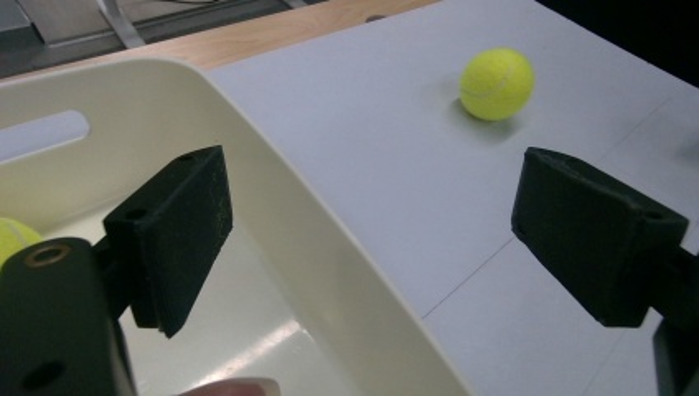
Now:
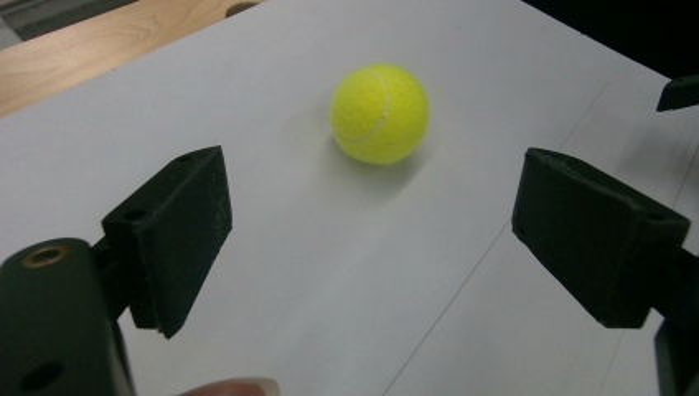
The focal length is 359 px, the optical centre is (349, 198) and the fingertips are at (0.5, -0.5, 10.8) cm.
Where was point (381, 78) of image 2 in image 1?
[506, 54]
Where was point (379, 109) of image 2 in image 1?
[503, 73]
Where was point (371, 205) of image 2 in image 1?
[477, 149]
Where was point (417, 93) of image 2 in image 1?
[530, 67]
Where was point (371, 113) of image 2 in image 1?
[498, 75]
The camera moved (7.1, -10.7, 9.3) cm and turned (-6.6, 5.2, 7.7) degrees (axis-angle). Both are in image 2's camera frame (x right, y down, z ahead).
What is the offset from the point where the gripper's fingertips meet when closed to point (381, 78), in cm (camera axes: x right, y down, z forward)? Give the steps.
Same point in image 1: (506, 54)
Lens distortion: small
With the camera's turn undone = (506, 54) rotated by (6.6, -5.2, -7.7) degrees = (453, -9)
Shift in y = -9 − 78 = -87 px
Pixels from centre = -9 − 198 = -207 px
Depth = (focal length × move down − pixels from centre × move ahead) ÷ shift = (359 × (-10.7) − (-207) × 9.3) ÷ (-87) = (-3841.3 − (-1925.1)) ÷ (-87) = -1916.2 ÷ (-87) = 22.0 cm
Right of the camera = (x − centre x) × depth ÷ focal length = (381 − 349) × 22.0 ÷ 359 = 2.0 cm
Down from the camera = (y − centre y) × depth ÷ focal length = (78 − 198) × 22.0 ÷ 359 = -7.4 cm
From the fingertips = (right, down, depth) − fingertips = (2.0, -7.4, 22.0) − (0.5, -0.5, 10.8) = (1.5, -6.9, 11.2) cm
Between the fingers? no
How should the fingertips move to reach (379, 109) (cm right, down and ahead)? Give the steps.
Same point in image 1: (503, 73)
Lens distortion: small
With the camera's turn undone = (503, 73) rotated by (6.6, -5.2, -7.7) degrees = (452, 11)
Shift in y = 11 − 109 = -98 px
Pixels from centre = 11 − 198 = -187 px
Depth = (focal length × move down − pixels from centre × move ahead) ÷ shift = (359 × (-10.7) − (-187) × 9.3) ÷ (-98) = (-3841.3 − (-1739.1)) ÷ (-98) = -2102.2 ÷ (-98) = 21.5 cm
Right of the camera = (x − centre x) × depth ÷ focal length = (379 − 349) × 21.5 ÷ 359 = 1.8 cm
Down from the camera = (y − centre y) × depth ÷ focal length = (109 − 198) × 21.5 ÷ 359 = -5.3 cm
From the fingertips = (right, down, depth) − fingertips = (1.8, -5.3, 21.5) − (0.5, -0.5, 10.8) = (1.3, -4.8, 10.7) cm
Between the fingers? no
